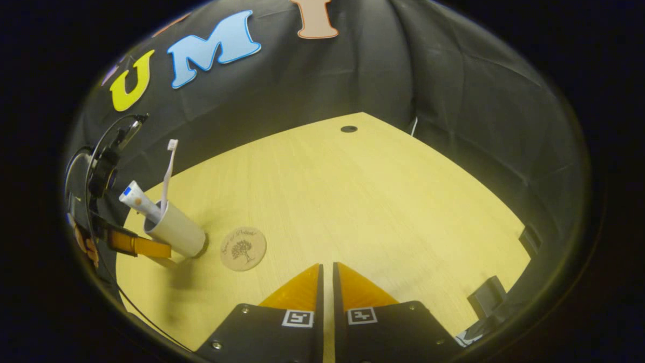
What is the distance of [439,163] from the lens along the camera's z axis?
35.5cm

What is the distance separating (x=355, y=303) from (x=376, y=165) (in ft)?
1.133

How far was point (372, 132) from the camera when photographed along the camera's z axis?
0.525m

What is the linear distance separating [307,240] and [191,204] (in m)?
0.361

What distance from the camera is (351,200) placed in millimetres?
309

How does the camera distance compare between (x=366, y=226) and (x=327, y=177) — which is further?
(x=327, y=177)

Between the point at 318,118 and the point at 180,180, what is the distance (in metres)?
0.604

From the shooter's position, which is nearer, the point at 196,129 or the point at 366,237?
the point at 366,237

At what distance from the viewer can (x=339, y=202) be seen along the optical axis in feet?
1.023

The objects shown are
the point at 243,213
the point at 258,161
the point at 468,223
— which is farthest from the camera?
the point at 258,161

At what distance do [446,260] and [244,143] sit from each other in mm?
697

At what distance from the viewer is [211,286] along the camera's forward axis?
0.643 ft

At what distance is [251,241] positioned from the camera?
267mm

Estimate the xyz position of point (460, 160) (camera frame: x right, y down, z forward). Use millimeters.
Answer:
(452, -86, 438)

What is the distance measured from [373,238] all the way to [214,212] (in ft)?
1.123

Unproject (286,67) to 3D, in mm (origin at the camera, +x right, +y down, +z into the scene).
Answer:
(-122, -439, 461)

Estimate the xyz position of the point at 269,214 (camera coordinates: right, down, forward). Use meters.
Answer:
(-0.100, 0.070, 0.313)

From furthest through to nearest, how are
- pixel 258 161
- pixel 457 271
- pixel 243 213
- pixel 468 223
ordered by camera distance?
pixel 258 161 > pixel 243 213 > pixel 468 223 > pixel 457 271

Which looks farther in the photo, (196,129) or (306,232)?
(196,129)

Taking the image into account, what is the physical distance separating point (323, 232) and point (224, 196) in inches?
10.66

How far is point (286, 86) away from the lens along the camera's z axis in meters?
0.511

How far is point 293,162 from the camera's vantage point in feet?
1.455

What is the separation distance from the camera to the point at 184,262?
0.234 metres
